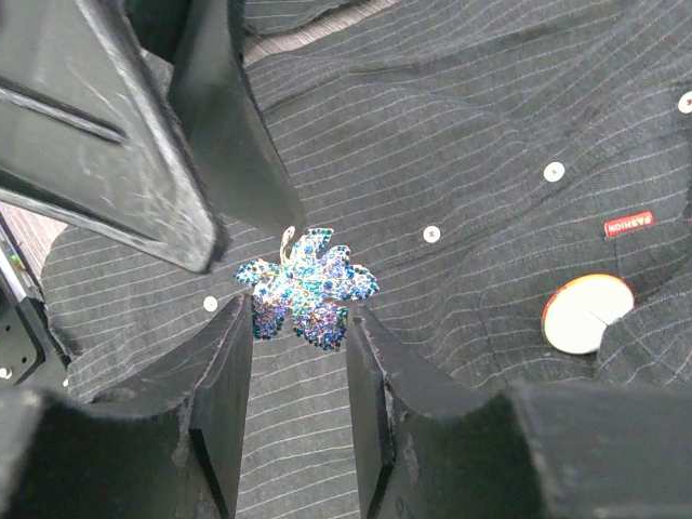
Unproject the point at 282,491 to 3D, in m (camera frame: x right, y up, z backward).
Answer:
(-0.044, -0.160, -0.317)

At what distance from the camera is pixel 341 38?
1.323 feet

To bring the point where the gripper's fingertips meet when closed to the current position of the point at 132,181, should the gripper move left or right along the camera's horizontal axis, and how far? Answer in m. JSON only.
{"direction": "left", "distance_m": 0.036}

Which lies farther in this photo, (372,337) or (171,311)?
(171,311)

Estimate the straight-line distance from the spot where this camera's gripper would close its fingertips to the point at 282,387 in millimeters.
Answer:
184

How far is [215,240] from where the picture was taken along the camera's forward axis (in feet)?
0.36

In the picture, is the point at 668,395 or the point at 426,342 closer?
the point at 668,395

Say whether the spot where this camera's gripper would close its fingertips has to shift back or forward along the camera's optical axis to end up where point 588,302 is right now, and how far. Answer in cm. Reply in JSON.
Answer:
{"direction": "forward", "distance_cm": 7.6}

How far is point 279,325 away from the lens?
5.76 inches

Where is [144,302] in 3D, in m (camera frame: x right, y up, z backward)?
(-0.173, -0.037, -0.386)

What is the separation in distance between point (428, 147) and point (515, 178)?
68mm

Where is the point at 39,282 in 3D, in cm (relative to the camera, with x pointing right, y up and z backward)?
(-30.5, -2.3, -43.9)

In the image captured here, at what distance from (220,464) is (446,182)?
28.1 cm

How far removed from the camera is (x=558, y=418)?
35mm

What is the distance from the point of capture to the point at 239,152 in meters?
0.19

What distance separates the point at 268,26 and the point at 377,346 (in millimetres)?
395

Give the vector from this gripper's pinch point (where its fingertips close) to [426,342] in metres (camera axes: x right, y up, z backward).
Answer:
(0.064, -0.033, -0.142)

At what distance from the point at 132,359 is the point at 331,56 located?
1.000 ft

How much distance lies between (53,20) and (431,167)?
27.3 cm

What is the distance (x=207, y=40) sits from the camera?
179 mm

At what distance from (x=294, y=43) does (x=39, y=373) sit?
1.240 feet

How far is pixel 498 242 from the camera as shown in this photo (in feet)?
0.92

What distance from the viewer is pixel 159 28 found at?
0.17 metres

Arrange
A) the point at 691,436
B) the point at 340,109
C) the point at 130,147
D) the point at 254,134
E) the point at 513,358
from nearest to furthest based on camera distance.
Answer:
the point at 691,436 → the point at 130,147 → the point at 254,134 → the point at 513,358 → the point at 340,109

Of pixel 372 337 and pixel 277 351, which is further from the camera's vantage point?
pixel 277 351

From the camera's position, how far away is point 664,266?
9.76 inches

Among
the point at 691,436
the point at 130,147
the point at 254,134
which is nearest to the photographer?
the point at 691,436
